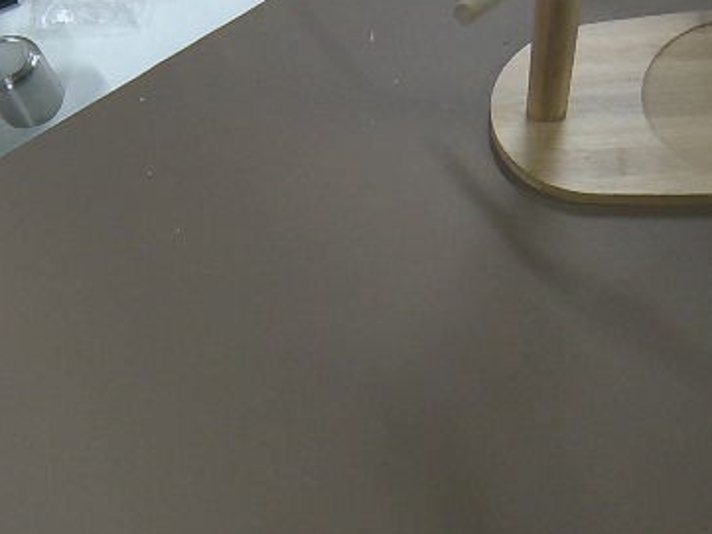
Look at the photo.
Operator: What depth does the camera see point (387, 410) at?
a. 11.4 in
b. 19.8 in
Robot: b
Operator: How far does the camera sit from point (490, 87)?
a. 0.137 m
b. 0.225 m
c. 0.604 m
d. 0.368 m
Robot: c
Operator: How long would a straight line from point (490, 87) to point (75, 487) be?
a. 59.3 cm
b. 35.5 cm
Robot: b
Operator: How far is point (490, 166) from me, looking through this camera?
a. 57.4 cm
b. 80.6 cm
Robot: a
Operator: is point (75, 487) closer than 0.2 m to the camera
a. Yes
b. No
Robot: b
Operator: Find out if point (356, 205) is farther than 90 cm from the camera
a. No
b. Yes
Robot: a
